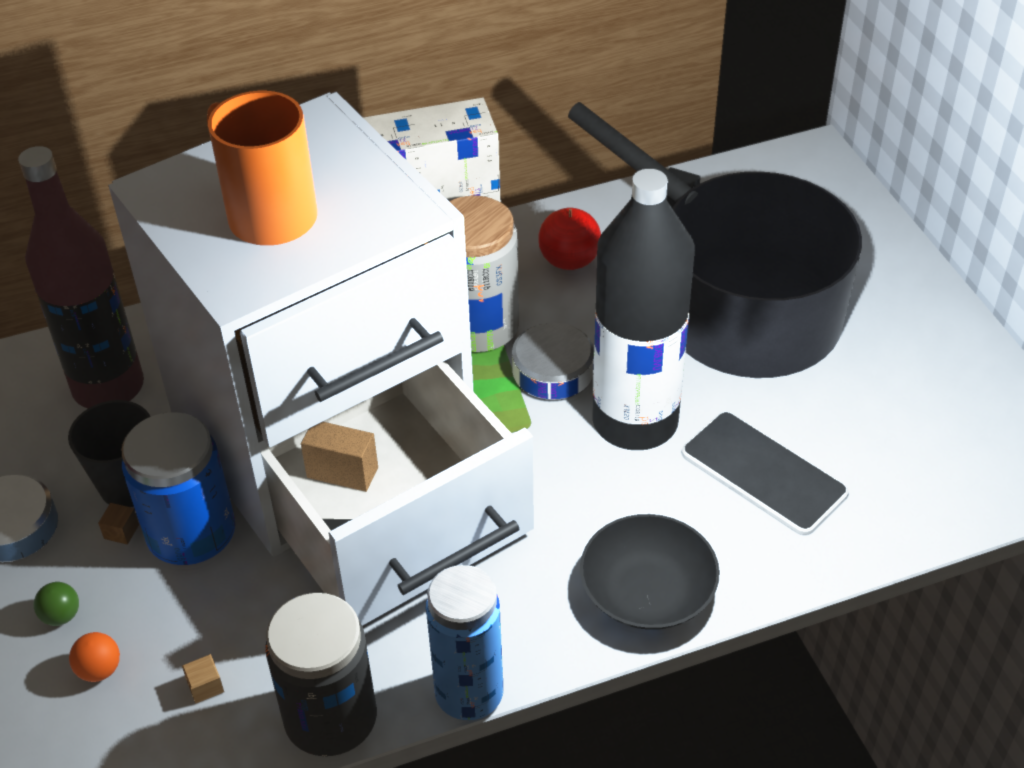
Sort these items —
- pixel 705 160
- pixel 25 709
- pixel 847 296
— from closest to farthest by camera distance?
1. pixel 25 709
2. pixel 847 296
3. pixel 705 160

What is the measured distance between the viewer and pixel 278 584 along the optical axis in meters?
1.41

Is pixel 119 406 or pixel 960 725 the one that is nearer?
pixel 119 406

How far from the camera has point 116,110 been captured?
1873mm

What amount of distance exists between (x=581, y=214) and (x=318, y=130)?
0.39 metres

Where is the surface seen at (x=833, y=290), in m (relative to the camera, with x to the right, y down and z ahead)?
(0.320, -0.093, 1.504)

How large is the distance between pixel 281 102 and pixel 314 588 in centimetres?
45.1

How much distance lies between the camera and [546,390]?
1.54 metres

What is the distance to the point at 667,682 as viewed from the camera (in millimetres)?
2383

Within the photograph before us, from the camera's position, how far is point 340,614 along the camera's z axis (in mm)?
1218

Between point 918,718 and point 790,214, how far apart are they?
0.83m

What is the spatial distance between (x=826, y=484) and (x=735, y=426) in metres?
0.11

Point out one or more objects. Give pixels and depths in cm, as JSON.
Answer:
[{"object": "phone", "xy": [765, 472], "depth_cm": 147.4}]

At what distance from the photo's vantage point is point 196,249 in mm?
1263

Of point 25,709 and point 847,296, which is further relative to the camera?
point 847,296

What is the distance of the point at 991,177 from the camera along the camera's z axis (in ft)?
5.12

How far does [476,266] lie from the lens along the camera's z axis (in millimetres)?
1505

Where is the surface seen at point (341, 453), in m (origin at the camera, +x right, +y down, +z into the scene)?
(-0.161, 0.066, 1.425)
